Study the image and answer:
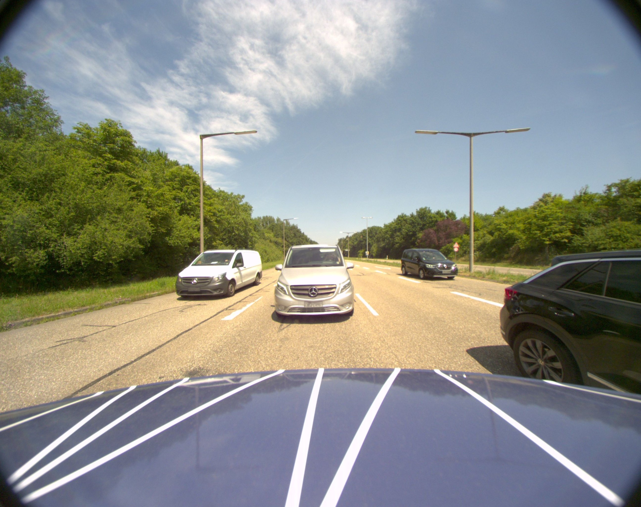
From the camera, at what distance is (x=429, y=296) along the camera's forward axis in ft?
27.5

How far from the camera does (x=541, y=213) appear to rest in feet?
77.8

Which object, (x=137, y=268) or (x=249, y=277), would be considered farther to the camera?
(x=137, y=268)

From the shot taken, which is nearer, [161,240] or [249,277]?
[249,277]

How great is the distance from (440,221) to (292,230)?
4868 cm

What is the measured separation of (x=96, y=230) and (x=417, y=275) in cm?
1558

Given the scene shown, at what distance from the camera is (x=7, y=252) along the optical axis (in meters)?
7.92

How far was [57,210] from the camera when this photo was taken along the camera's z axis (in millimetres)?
8858

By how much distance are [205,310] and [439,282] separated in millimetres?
11213

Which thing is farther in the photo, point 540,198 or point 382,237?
point 382,237

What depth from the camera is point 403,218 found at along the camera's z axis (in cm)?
6521

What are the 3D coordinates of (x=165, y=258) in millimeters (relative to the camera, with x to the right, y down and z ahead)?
(-11484, 174, 16536)

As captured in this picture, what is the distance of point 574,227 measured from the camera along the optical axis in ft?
75.9

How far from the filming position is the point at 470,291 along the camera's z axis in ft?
30.2

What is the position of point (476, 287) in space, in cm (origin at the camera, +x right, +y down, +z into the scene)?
(725, 148, 1057)

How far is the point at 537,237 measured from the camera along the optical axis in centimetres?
2317

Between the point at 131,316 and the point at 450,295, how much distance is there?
34.7ft

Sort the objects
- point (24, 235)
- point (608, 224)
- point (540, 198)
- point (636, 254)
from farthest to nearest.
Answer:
1. point (540, 198)
2. point (608, 224)
3. point (636, 254)
4. point (24, 235)

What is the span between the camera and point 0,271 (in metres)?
9.58

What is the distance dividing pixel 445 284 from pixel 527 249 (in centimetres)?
2489

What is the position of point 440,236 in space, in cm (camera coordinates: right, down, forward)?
(2288, -378, 4337)

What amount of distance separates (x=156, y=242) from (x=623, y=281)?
18075mm

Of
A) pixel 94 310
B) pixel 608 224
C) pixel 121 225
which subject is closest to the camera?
pixel 94 310
